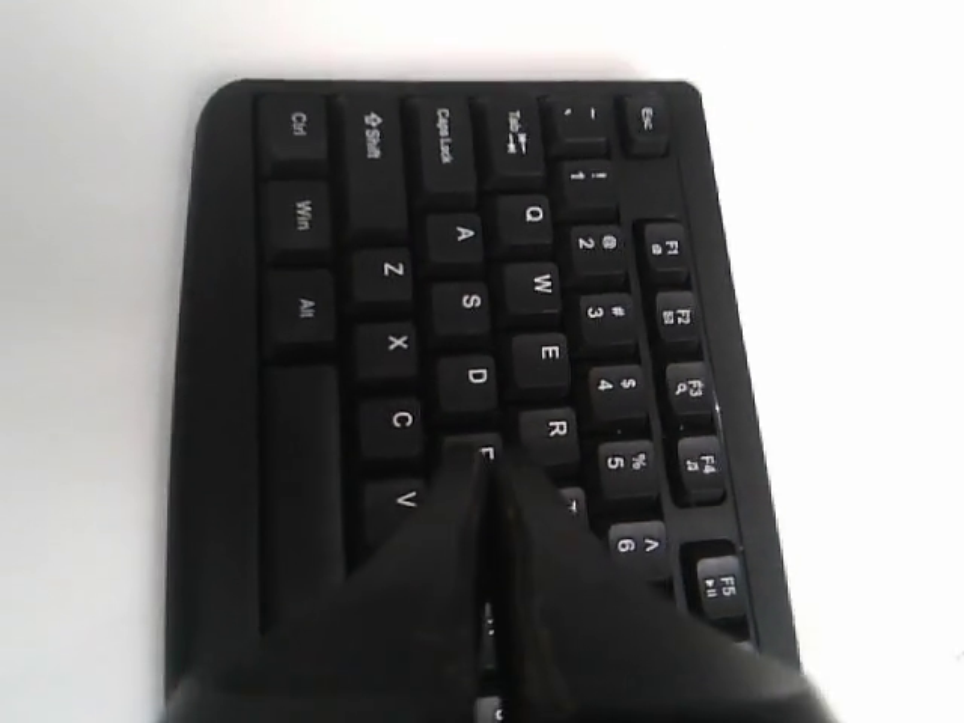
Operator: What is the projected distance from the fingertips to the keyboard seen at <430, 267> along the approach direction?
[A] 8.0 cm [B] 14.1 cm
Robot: A
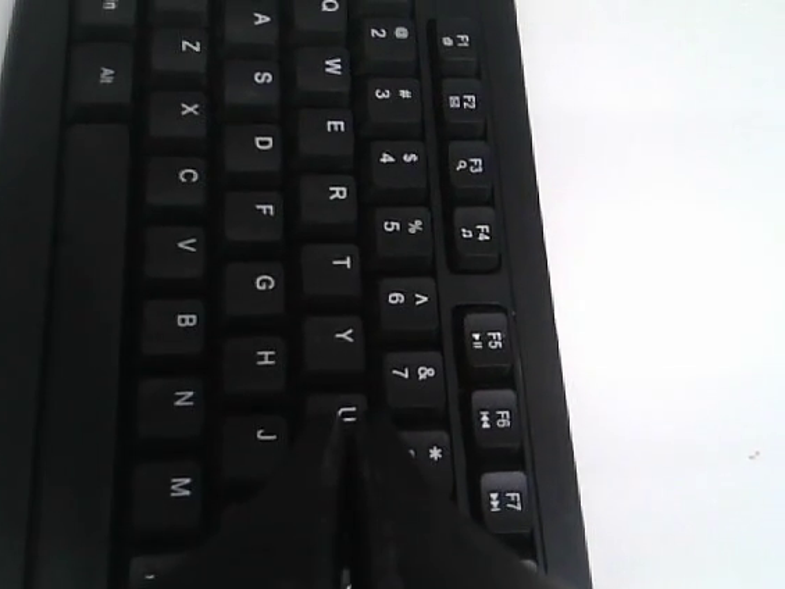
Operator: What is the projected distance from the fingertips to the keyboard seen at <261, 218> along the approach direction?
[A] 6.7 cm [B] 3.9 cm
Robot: A
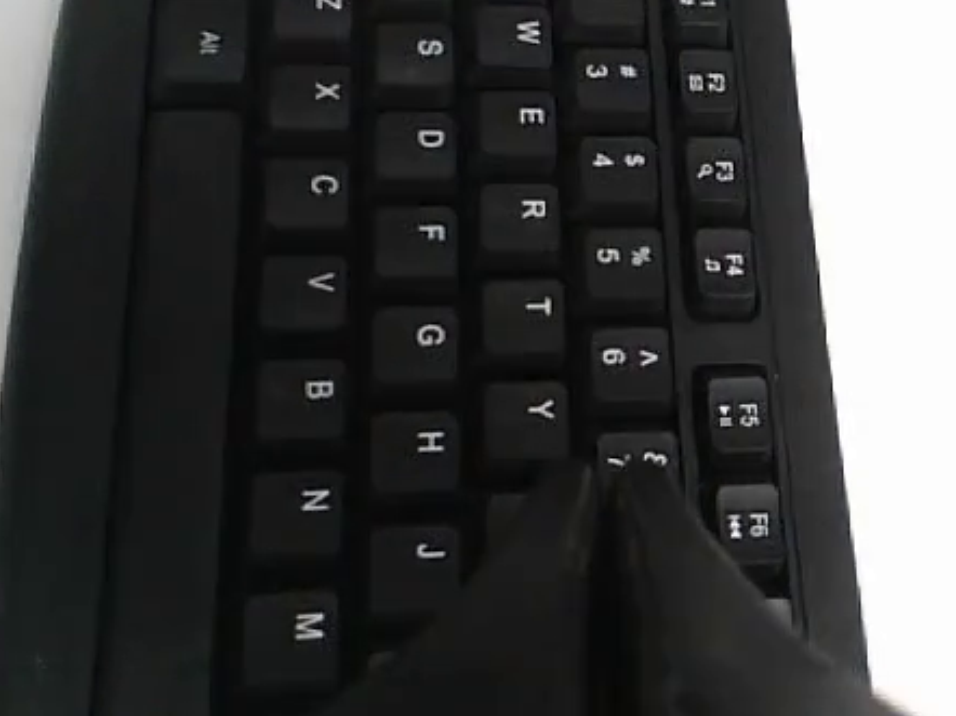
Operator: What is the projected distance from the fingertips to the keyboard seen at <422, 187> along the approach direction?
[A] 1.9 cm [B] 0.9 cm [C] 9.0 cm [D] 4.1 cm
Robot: C
